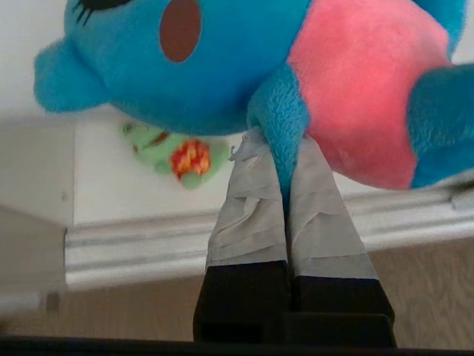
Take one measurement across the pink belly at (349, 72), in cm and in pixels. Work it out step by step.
Physical span ≈ 3.7 cm
Endpoints: (290, 53), (409, 93)
Apparent span = sqrt((409 - 290)^2 + (93 - 53)^2) = 126 px
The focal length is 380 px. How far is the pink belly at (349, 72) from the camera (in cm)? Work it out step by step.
Depth = focal length * physical span / apparent span = 380 * 3.7 / 126 = 11.2 cm
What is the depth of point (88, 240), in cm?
68.2
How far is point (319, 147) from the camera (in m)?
0.114
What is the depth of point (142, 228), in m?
0.692
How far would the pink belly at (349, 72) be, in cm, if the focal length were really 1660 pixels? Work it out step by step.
Depth = focal length * physical span / apparent span = 1660 * 3.7 / 126 = 48.7 cm
